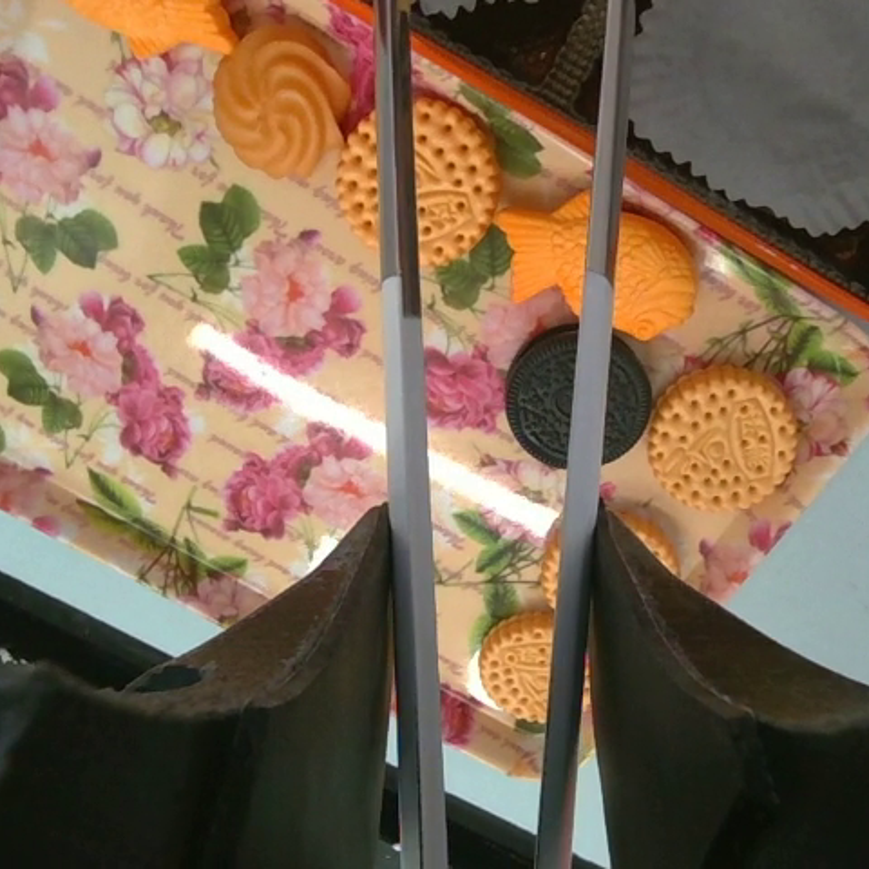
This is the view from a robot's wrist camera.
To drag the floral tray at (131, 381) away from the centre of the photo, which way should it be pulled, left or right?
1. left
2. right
1
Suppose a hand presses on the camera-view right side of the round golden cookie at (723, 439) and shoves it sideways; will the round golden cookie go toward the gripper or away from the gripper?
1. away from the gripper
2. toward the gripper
2
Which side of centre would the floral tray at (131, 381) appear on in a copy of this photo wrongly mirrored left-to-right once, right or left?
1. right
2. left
1
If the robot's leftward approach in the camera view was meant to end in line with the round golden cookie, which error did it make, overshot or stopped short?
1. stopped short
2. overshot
2
